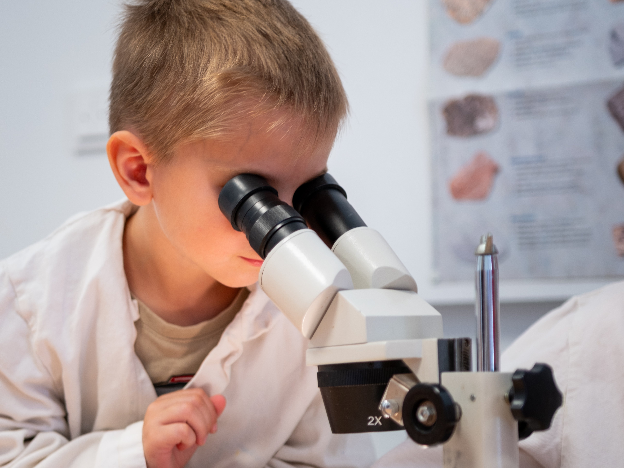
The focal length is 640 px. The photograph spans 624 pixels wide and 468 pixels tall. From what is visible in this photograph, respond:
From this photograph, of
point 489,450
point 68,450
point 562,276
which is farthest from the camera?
point 562,276

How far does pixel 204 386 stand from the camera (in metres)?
0.91

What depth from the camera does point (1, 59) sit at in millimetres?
1443

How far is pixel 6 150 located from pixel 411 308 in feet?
3.89

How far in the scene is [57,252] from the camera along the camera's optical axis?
3.02 ft

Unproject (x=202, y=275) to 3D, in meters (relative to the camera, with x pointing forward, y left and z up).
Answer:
(0.97, 0.16, -0.06)

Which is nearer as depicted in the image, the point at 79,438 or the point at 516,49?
the point at 79,438

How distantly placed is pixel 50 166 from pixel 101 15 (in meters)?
0.35

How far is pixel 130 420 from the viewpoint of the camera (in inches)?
36.3

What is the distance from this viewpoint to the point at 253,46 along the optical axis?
0.76m

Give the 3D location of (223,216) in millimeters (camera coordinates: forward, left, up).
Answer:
(744, 103, 21)

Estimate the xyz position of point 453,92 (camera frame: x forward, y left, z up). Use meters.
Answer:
(1.23, -0.27, 0.27)

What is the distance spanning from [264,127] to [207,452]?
0.51m

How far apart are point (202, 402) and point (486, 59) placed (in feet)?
2.70

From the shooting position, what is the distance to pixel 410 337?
0.56 metres

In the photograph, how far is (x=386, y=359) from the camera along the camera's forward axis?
1.74 feet

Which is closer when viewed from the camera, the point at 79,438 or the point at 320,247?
the point at 320,247

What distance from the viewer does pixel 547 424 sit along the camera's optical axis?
0.49 metres

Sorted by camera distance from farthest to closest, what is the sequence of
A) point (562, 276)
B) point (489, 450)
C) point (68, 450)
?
1. point (562, 276)
2. point (68, 450)
3. point (489, 450)

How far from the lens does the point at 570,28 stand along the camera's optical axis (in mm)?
1186

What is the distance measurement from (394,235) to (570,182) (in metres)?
0.34

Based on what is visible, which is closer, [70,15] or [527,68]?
[527,68]

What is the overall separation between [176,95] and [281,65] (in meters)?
0.13
